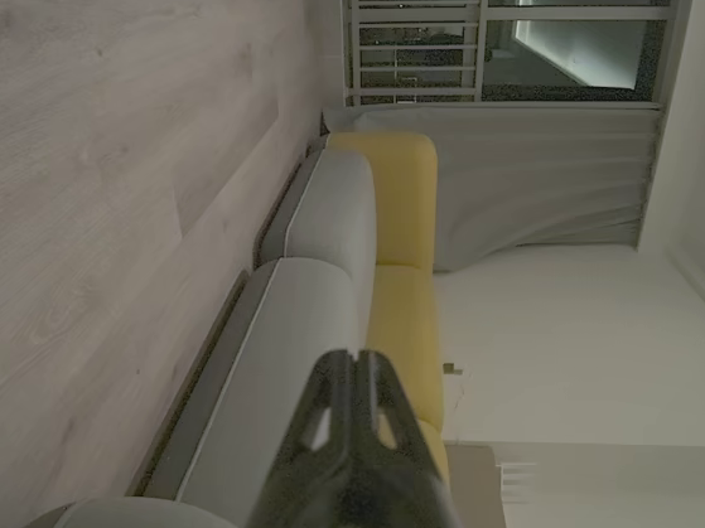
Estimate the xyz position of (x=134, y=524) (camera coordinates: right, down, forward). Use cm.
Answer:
(-24.9, 29.8, 69.4)

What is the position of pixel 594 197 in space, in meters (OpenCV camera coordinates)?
(1.571, -0.438, 3.995)

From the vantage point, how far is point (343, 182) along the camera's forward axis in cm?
257.0

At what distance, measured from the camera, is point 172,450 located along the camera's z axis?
1.175 m

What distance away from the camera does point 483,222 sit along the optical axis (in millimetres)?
3976

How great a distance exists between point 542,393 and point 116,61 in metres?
2.378

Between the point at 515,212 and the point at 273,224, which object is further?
the point at 515,212

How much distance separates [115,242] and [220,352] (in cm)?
46.1

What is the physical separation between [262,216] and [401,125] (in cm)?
177.1

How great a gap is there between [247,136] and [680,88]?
117.65 inches

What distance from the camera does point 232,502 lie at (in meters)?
1.047

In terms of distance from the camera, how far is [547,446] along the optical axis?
254.9cm

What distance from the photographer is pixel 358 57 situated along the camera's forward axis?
12.788 feet

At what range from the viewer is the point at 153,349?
1.256m

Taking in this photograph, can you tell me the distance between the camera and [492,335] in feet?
10.742

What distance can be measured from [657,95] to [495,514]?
2.992 m

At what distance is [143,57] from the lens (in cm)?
122.5

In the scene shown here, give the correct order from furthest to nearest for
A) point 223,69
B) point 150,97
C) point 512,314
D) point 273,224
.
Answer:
point 512,314 → point 273,224 → point 223,69 → point 150,97

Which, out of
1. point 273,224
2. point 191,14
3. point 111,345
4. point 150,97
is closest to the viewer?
point 111,345

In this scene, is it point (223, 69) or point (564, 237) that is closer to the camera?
point (223, 69)

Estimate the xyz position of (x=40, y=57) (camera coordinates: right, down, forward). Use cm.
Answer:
(-43.5, -28.9, 88.0)

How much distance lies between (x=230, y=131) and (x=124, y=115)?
0.709m

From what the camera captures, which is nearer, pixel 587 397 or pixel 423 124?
pixel 587 397
